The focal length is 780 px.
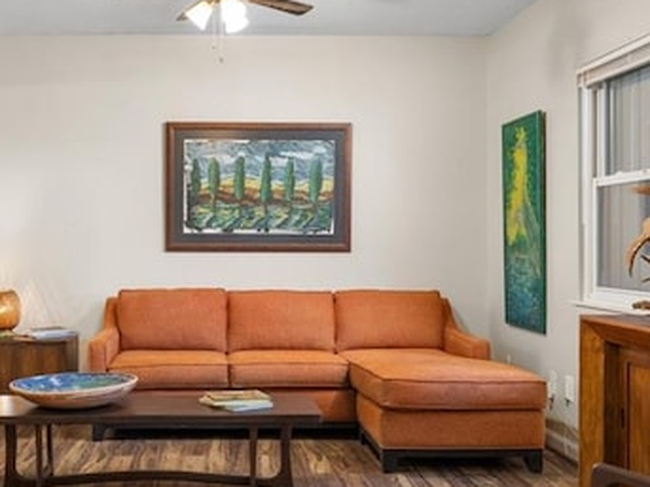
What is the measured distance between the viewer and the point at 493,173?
5.68 metres

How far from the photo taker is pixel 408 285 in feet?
18.7

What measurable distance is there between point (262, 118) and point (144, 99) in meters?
0.85

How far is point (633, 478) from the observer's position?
6.41 ft

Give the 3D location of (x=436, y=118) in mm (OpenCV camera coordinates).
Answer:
(784, -894, 5732)

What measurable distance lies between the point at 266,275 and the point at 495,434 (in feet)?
6.73

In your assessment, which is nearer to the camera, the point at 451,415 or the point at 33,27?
the point at 451,415

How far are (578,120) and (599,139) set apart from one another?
0.16 metres

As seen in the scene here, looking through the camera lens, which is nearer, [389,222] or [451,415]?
[451,415]

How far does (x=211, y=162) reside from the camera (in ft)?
17.9

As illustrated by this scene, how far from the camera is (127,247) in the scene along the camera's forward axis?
17.7 feet

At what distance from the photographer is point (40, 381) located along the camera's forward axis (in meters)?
3.57

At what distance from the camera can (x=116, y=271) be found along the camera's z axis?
538cm

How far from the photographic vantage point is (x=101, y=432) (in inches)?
178

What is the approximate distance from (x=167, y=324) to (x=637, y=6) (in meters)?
3.24

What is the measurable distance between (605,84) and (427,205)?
1.65m

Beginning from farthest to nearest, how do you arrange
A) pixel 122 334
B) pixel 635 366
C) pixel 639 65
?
pixel 122 334 > pixel 639 65 > pixel 635 366

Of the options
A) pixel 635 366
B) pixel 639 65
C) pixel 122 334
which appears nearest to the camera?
pixel 635 366

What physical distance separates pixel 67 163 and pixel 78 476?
255 centimetres

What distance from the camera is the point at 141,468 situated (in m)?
3.93

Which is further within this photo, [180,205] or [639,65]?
[180,205]

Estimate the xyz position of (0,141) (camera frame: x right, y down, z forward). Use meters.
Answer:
(-2.29, -0.73, 5.29)

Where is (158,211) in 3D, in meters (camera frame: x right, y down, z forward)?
(-1.19, -0.23, 5.43)
